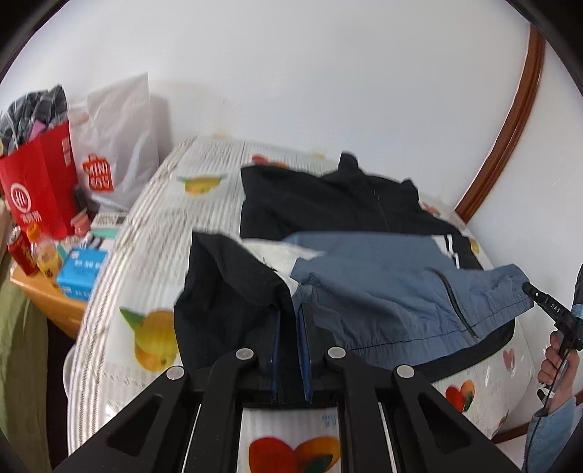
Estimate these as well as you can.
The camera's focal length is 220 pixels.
| the point at 325,414 depth estimate | 0.162 m |
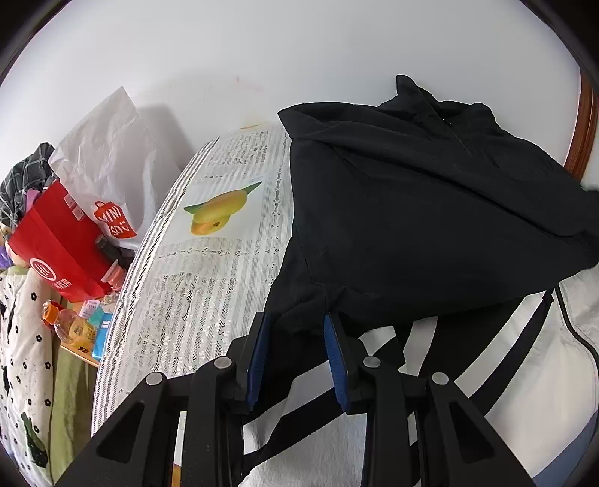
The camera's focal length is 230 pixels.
| the point at 215,181 depth estimate | 0.246 m |
